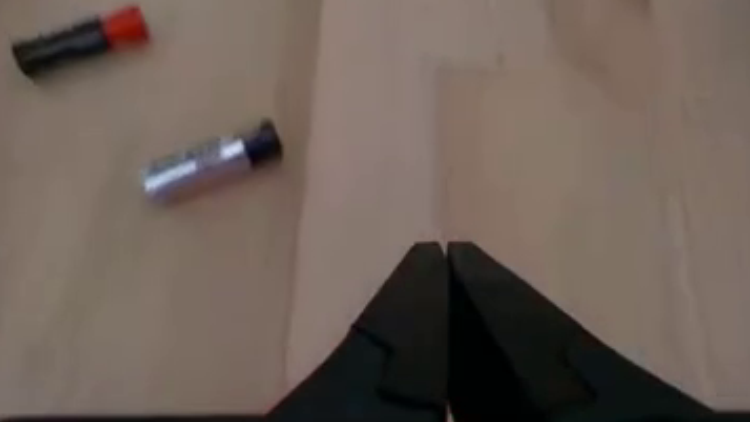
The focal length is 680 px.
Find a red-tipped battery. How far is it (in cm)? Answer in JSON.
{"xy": [80, 40], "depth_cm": 25.2}
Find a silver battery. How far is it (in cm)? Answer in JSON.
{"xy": [209, 164], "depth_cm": 23.2}
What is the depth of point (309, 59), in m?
0.262
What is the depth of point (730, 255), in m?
0.235
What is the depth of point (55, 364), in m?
0.210
